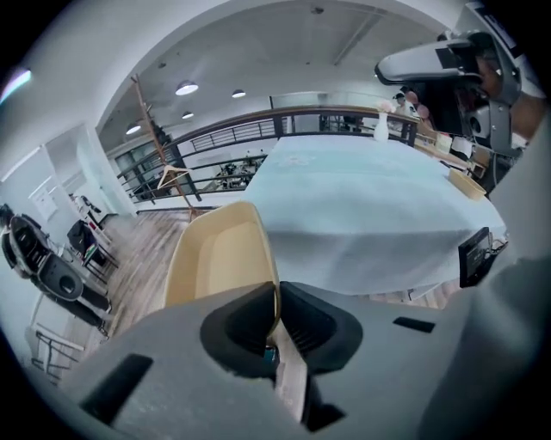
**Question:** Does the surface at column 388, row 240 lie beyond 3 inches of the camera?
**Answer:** yes

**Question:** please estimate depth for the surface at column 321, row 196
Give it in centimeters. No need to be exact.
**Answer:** 25 centimeters

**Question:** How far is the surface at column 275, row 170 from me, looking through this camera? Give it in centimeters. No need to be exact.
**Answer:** 39 centimeters

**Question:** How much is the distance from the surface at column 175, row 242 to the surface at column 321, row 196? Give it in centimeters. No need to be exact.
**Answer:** 164 centimeters

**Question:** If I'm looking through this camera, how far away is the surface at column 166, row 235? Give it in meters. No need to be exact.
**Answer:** 1.41 meters

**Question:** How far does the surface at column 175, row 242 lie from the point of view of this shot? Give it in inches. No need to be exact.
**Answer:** 50 inches

